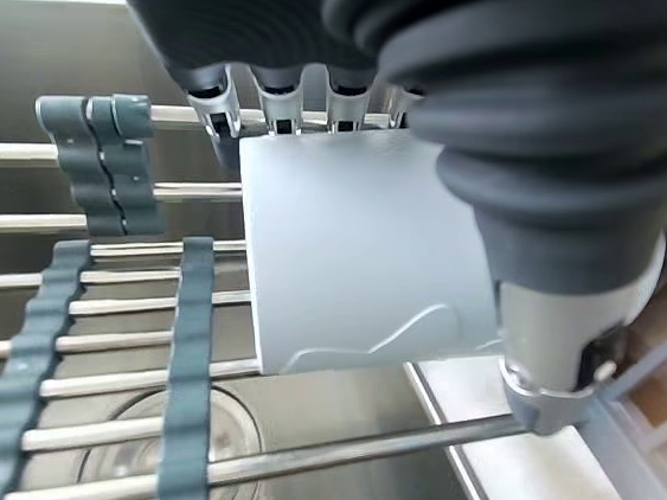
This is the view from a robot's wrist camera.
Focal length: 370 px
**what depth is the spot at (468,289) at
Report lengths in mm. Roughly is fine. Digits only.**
97

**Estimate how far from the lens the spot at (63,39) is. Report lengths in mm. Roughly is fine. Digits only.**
243

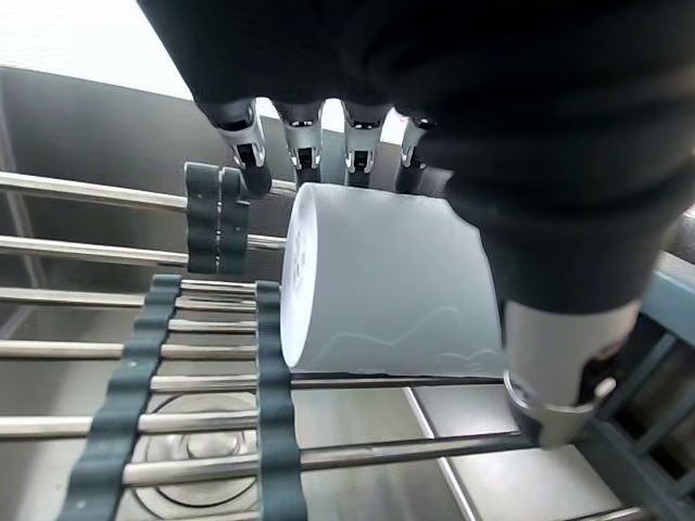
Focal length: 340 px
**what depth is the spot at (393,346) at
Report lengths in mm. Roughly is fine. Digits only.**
119

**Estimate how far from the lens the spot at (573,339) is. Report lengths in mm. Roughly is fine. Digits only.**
67

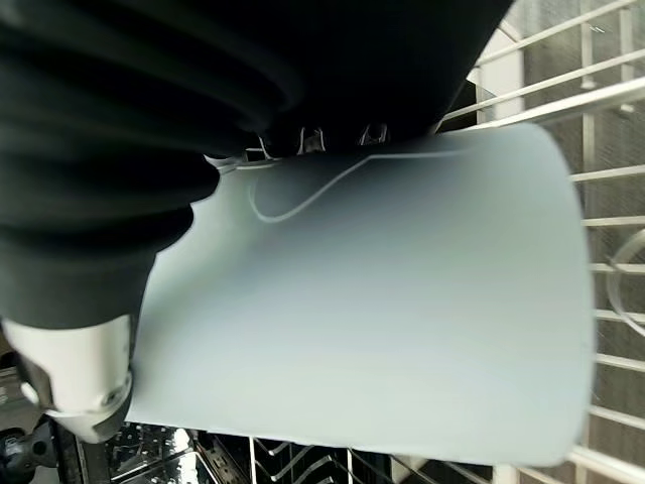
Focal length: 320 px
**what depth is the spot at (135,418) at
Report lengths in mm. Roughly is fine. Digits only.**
107

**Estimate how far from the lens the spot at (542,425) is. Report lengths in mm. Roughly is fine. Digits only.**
69

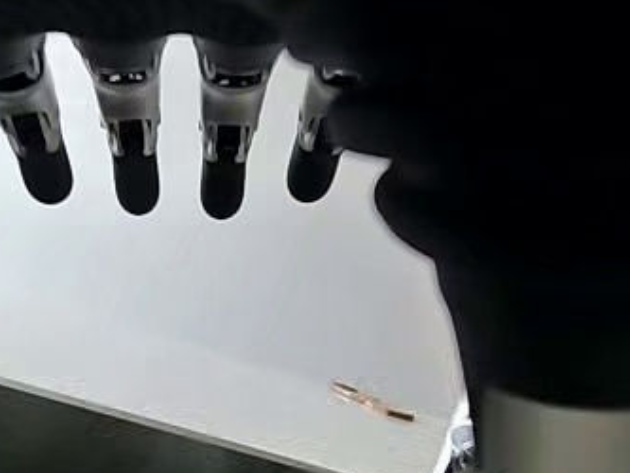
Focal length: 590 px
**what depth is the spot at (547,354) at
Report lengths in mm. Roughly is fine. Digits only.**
67

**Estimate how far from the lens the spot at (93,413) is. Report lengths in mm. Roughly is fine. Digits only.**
433

